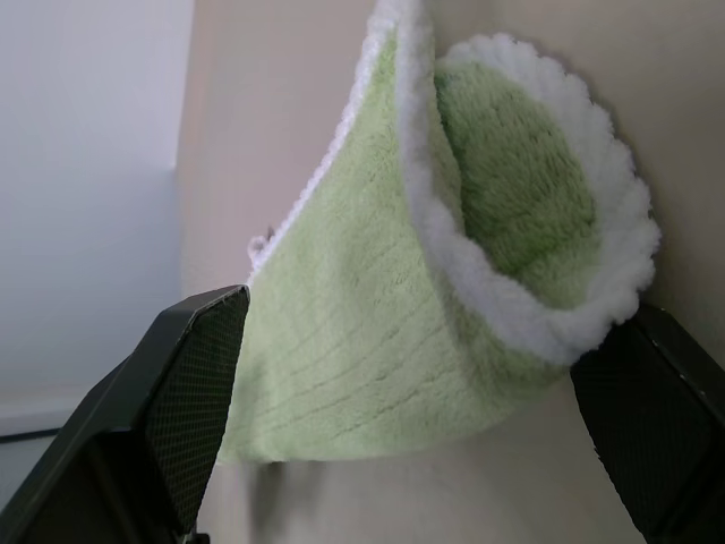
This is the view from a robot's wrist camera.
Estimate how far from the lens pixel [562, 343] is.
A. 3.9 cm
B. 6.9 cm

B

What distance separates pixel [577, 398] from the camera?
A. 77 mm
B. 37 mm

A

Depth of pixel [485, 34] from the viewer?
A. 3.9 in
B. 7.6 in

A

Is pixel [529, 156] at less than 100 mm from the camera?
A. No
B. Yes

B

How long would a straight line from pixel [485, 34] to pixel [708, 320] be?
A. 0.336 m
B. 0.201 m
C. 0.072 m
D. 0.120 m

C

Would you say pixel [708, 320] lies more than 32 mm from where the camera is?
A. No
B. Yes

B

